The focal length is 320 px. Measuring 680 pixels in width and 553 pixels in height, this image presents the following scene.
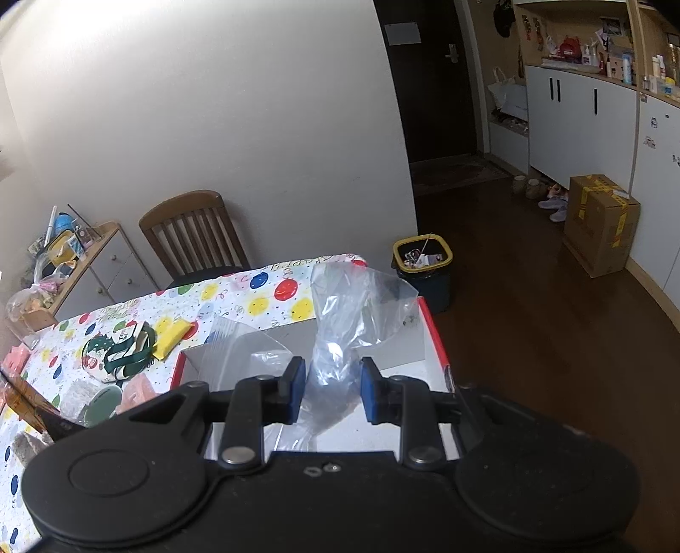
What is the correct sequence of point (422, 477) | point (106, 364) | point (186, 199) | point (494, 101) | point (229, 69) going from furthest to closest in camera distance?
1. point (494, 101)
2. point (186, 199)
3. point (229, 69)
4. point (106, 364)
5. point (422, 477)

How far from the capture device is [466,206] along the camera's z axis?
2015 mm

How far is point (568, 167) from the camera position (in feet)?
4.888

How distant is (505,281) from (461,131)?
1.840 meters

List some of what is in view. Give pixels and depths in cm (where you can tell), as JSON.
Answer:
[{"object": "clear plastic bag", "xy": [340, 340]}, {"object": "green-strapped pouch", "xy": [123, 353], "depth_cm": 50.3}, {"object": "yellow sponge", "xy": [172, 336], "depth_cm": 50.9}]

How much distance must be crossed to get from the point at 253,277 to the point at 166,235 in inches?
35.35

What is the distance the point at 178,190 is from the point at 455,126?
2475 mm

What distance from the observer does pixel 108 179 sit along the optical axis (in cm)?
105.7

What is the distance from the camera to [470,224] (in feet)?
6.065

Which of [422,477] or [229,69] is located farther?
[229,69]

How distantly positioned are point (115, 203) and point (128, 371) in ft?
3.445

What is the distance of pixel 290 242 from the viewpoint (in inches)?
54.02

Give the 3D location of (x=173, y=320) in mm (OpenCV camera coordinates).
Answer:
(-319, 58, 571)

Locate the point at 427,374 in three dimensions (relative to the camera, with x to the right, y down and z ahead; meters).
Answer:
(0.110, 0.098, 0.353)

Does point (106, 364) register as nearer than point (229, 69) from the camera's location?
Yes

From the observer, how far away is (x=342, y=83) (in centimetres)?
96.5

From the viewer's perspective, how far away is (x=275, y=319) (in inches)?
19.81

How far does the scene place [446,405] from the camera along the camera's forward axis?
84 millimetres
